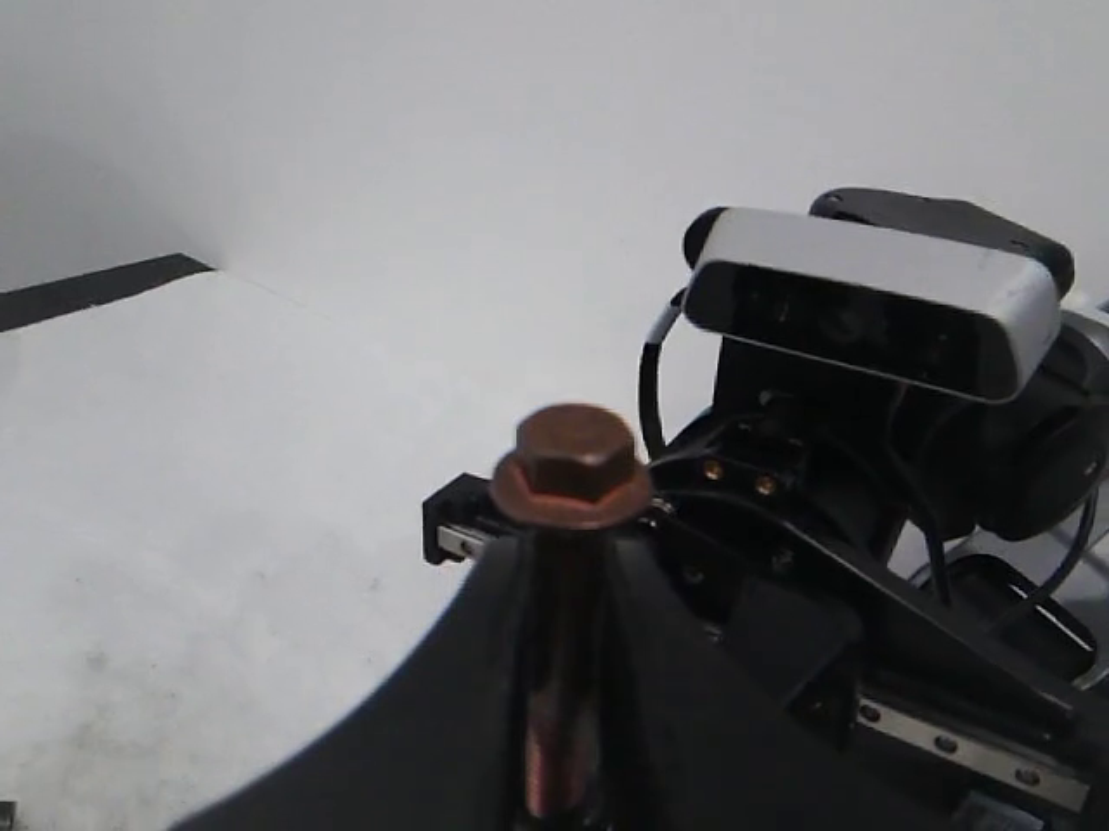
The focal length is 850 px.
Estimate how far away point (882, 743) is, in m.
0.184
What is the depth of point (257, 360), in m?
0.727
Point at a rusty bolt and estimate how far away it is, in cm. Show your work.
Location: (572, 476)
Opposite edges: (498, 466), (643, 466)
Apparent span = 643 − 498 = 145 px
Physical span ≈ 1.8 cm
Distance from the camera = focal length × physical span ÷ apparent span = 850 × 1.8 ÷ 145 = 10.6 cm
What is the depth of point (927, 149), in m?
0.617
